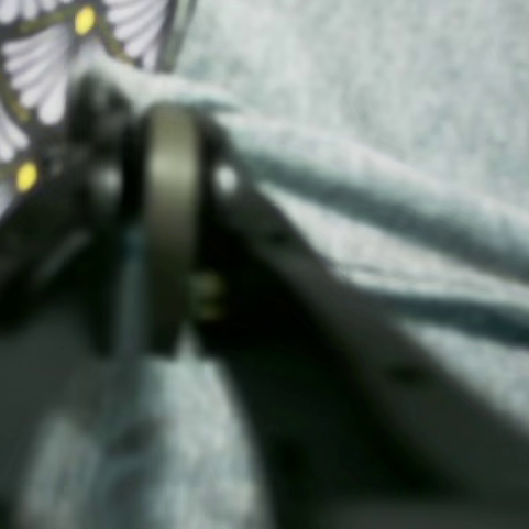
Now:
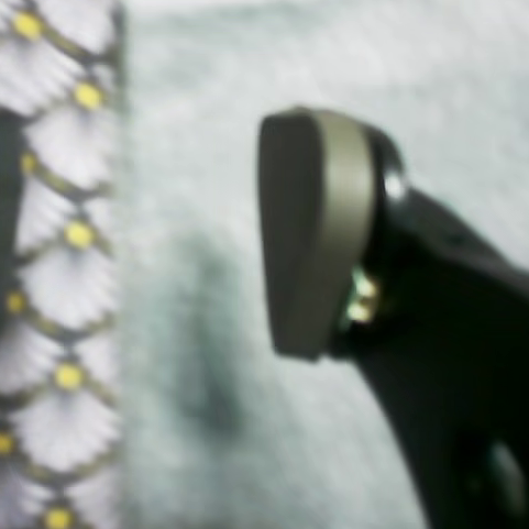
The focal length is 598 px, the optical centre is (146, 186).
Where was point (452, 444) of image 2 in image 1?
on the gripper
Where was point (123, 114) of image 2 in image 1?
out of view
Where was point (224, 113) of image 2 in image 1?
out of view
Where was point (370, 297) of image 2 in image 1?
on the gripper
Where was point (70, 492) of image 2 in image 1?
out of view
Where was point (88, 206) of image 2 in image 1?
out of view
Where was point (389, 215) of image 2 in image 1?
on the gripper
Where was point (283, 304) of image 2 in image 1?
on the gripper
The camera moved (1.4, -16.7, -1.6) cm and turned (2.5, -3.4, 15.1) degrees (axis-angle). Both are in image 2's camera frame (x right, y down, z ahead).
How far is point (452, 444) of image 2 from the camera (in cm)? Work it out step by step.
Same point in image 1: it moves with the camera, so can't triangulate
Estimated depth ≈ 7.3 cm
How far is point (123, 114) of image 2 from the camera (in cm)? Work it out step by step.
Same point in image 1: out of view, so can't triangulate
Estimated depth ≈ 17.6 cm
